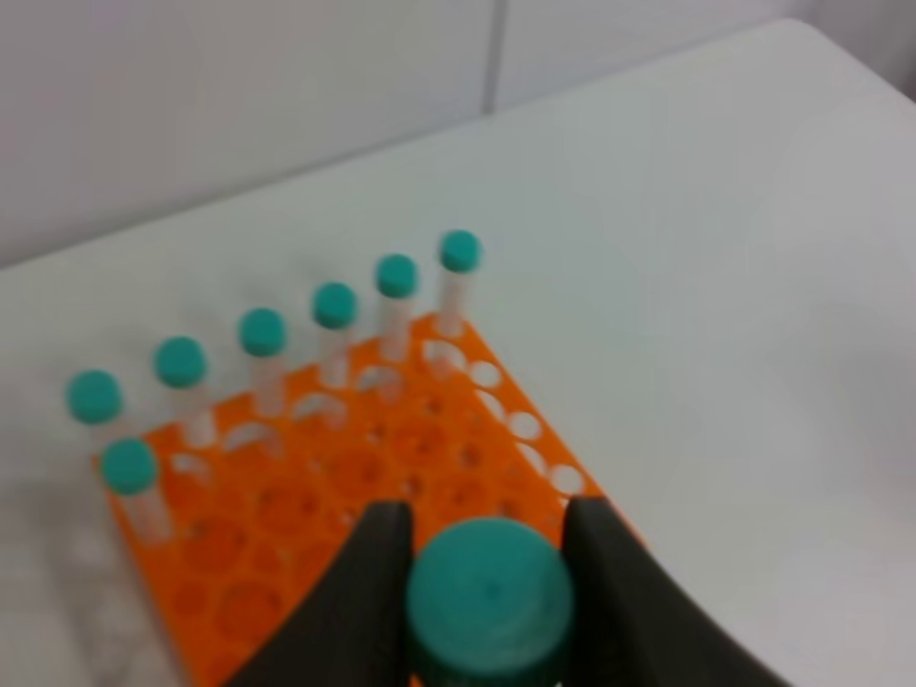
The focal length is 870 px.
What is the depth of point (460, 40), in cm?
57.7
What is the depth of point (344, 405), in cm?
44.3
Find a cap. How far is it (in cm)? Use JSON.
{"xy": [488, 586], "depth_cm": 10.1}
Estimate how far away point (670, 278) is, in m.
0.560
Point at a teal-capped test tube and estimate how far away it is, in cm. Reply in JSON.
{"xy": [262, 328], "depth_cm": 38.2}
